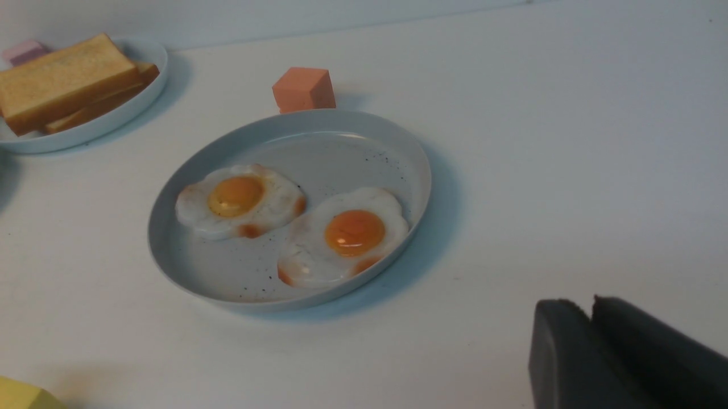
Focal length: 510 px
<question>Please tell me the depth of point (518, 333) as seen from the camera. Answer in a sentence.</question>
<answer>The depth is 26.4 cm.</answer>
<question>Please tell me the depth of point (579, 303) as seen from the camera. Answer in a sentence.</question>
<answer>The depth is 27.1 cm.</answer>
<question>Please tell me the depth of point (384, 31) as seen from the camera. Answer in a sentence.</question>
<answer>The depth is 52.8 cm.</answer>
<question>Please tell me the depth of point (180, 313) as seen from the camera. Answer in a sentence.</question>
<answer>The depth is 30.4 cm.</answer>
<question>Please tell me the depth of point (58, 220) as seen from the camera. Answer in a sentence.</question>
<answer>The depth is 38.2 cm.</answer>
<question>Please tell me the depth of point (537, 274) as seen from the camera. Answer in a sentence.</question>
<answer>The depth is 28.8 cm.</answer>
